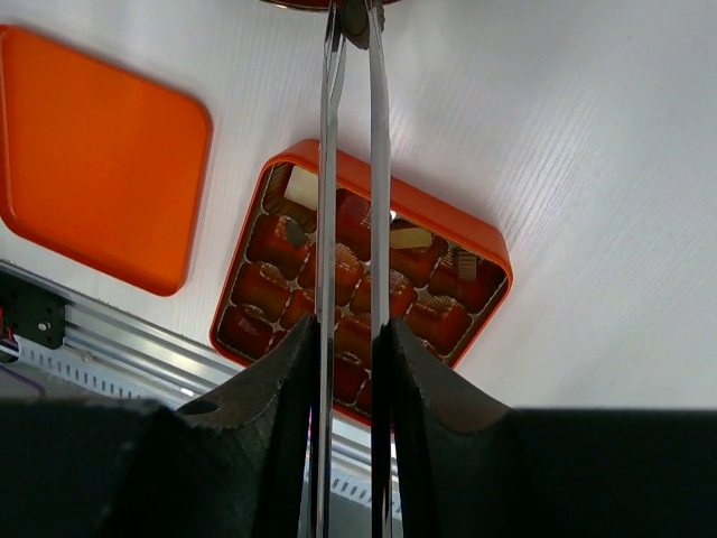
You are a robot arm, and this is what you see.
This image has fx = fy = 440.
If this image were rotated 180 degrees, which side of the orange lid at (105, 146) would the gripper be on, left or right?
left
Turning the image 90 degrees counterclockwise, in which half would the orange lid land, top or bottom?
bottom
